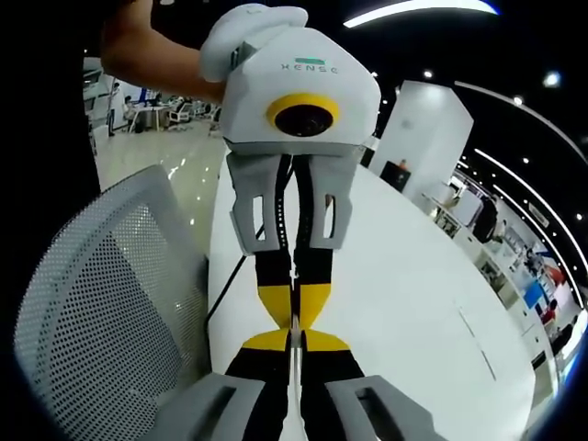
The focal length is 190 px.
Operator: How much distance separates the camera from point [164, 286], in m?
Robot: 0.187m
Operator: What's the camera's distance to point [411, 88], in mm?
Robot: 2147mm
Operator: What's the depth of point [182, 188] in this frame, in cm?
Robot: 192.1cm
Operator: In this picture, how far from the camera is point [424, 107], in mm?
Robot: 2012mm
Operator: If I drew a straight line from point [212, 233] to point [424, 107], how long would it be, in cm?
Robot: 336.1cm
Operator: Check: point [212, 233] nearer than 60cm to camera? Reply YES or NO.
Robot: YES
